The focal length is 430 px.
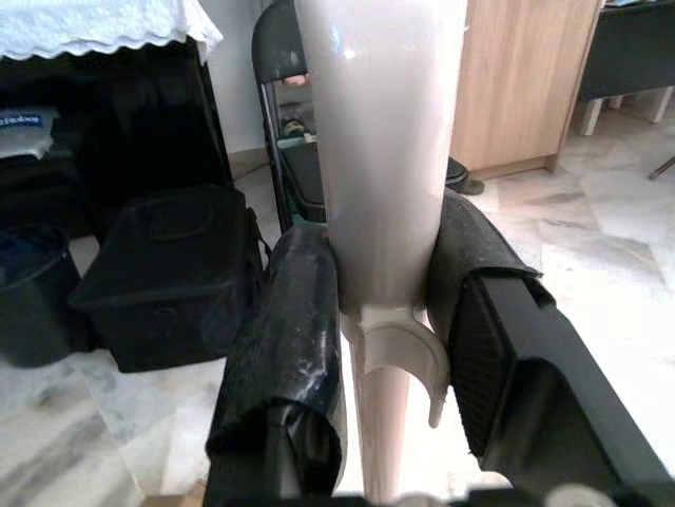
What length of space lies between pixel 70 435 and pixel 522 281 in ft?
3.598

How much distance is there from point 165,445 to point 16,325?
17.02 inches

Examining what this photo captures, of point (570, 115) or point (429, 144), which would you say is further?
point (570, 115)

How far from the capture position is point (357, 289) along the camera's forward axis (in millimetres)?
84

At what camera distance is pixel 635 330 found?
1024 mm

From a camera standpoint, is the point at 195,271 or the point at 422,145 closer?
the point at 422,145

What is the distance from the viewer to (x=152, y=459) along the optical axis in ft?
2.779

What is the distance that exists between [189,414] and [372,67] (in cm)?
99.3

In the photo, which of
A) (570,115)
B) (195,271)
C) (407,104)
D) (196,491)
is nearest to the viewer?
(407,104)

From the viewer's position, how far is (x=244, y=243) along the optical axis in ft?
3.329

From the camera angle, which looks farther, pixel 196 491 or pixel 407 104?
pixel 196 491

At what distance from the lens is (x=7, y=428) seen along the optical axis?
91.9 cm

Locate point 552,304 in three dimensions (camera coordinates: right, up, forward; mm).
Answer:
(32, -9, 65)

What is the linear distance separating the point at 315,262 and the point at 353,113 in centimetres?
2.6

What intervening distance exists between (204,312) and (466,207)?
906mm

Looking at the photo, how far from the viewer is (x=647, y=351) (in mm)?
977

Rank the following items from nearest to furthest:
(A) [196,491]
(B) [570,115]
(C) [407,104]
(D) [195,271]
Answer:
1. (C) [407,104]
2. (A) [196,491]
3. (D) [195,271]
4. (B) [570,115]

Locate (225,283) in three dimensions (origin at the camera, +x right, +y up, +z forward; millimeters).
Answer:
(-240, -75, 893)

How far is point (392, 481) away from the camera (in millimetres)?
139

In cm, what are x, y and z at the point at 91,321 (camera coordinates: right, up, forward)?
(-53.1, -15.8, 90.8)

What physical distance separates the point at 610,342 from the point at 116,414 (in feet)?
3.704

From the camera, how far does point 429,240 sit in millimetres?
79

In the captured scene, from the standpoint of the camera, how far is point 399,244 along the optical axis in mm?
76
